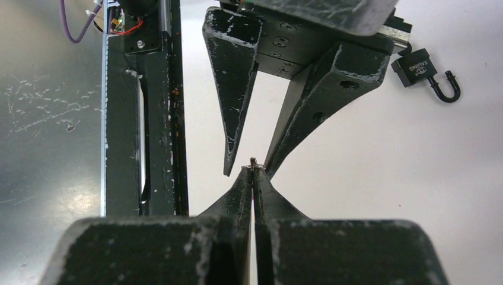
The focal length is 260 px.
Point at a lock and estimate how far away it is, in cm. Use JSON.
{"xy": [413, 66], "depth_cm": 41.4}
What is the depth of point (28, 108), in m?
0.48
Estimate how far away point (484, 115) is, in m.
0.41
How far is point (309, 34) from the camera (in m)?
0.10
